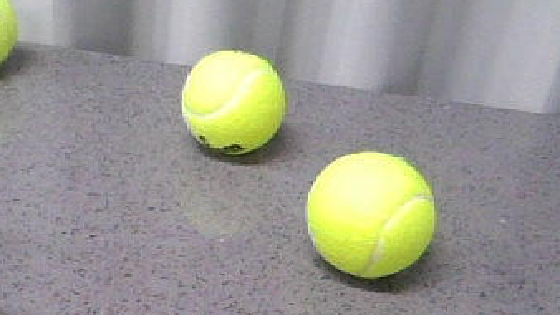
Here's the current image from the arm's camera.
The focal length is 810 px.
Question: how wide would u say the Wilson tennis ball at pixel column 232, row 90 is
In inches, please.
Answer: 2.6 inches.

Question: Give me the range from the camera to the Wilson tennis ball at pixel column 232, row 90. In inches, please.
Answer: 19.8 inches.

